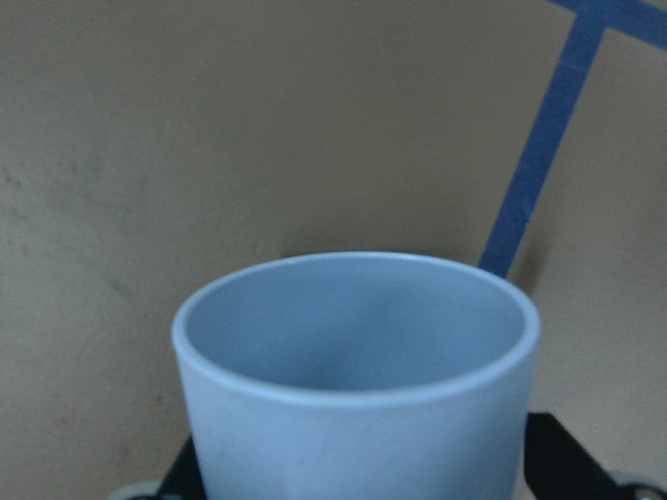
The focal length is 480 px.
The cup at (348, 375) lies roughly 2.1 centimetres from the fingertips.
